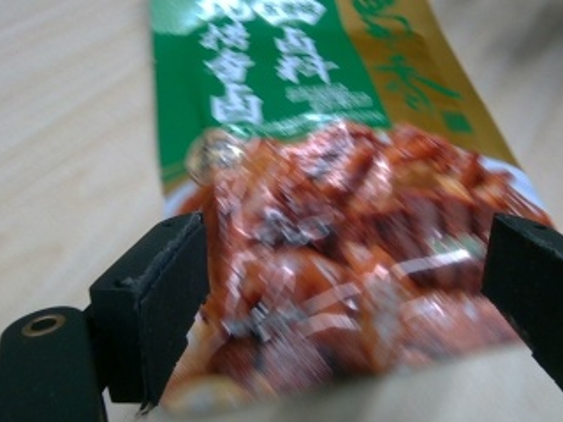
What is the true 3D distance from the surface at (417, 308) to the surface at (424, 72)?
about 129 millimetres
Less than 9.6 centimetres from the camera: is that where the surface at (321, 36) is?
no
